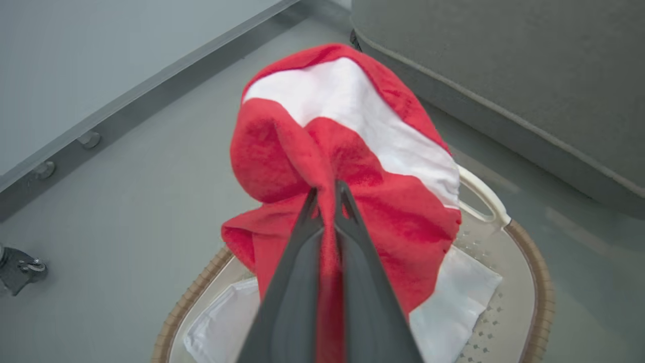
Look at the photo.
camera range to the spot at pixel [216, 146]:
43.7 cm
direct distance the spot at pixel [121, 296]–the spot at pixel [123, 308]:
1.7 cm
measured depth of the spot at pixel [151, 74]:
42.8 cm
shallower of the spot at pixel [130, 211] and the spot at pixel [121, 296]:
The spot at pixel [121, 296]
depth at the spot at pixel [123, 308]:
32.4 cm
